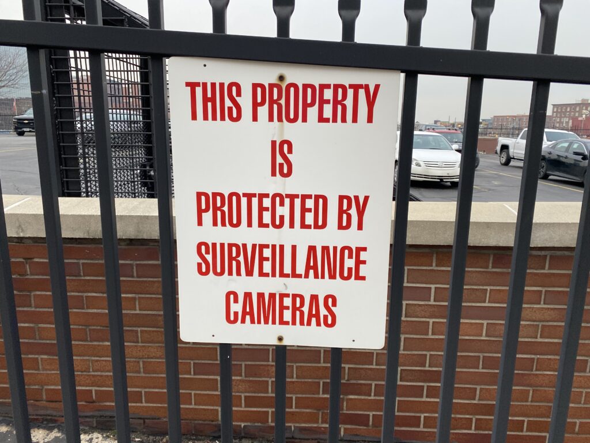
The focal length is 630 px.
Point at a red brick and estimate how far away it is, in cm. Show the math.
Location: (522, 333)
Edge pixels: (486, 329), (538, 331)
Apparent size = sqrt((538 - 486)^2 + (331 - 329)^2) = 52 px
Actual size ≈ 19.5 cm
Distance from the camera = focal length * actual size / apparent size = 630 * 19.5 / 52 = 236.2 cm
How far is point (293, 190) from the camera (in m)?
1.912
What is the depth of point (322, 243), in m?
1.923
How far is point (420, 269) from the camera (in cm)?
233.3
